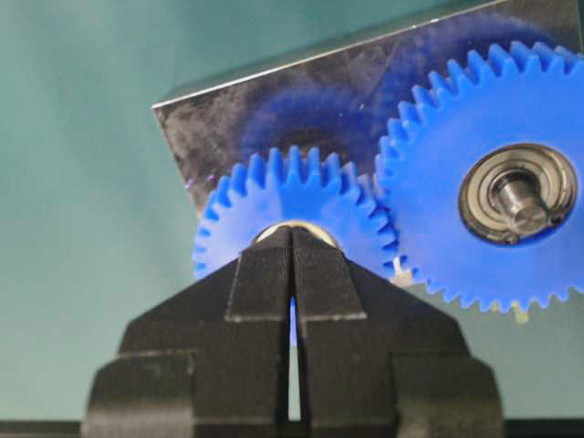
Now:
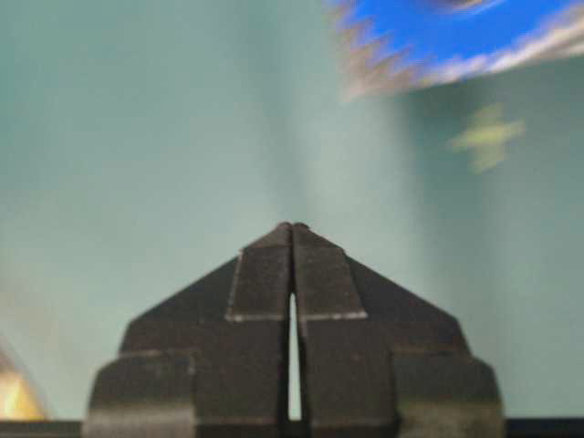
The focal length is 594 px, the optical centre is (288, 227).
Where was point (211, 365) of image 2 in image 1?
on the gripper
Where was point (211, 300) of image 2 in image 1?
on the gripper
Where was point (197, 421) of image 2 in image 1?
on the gripper
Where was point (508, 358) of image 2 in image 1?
out of view
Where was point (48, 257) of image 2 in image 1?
out of view
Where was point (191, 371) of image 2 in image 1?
on the gripper
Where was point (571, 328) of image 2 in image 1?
out of view
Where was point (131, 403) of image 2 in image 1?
on the gripper
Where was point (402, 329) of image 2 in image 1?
on the gripper
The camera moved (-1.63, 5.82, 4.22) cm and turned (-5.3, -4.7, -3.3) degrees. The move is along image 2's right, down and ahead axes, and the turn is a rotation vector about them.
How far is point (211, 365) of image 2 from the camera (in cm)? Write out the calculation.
In image 1: it moves with the camera, so can't triangulate
Depth ≈ 8.1 cm
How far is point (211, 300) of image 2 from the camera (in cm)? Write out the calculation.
In image 1: it moves with the camera, so can't triangulate
Depth ≈ 9.8 cm
